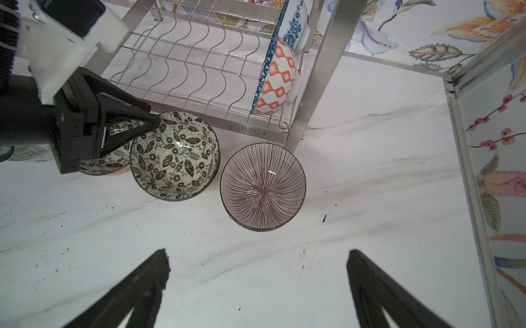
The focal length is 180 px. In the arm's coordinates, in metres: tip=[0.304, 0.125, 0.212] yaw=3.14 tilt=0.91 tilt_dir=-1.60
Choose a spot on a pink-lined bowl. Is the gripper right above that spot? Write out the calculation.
Pink-lined bowl: at (263, 187)
Spot straight below the gripper: (250, 251)
Gap right in the image ≈ 0.019 m
Gap up in the image ≈ 0.084 m
Image right, in the arm's axes = (cos(yaw), sin(yaw)) = (cos(3.14), sin(3.14)) = (-1.000, 0.002)
Image up, in the arm's axes = (-sin(yaw), cos(yaw)) = (-0.002, -1.000)
Move = gap right × image right + gap up × image up = 0.019 × (-1.000, 0.002) + 0.084 × (-0.002, -1.000) = (-0.019, -0.084) m
New position = tip + move = (0.304, 0.125) + (-0.019, -0.084) = (0.285, 0.041) m
Distance to move = √((-0.019)² + (-0.084)²) = 0.086 m
Lined up (within 0.02 m)? 0.086 ≥ 0.02, so no
